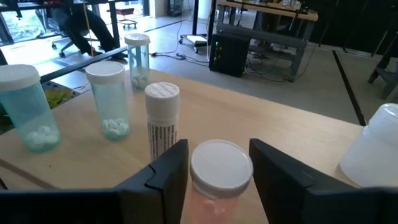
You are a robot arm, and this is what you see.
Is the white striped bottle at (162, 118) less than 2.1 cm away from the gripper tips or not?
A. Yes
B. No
B
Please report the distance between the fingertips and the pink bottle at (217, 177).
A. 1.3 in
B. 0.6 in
A
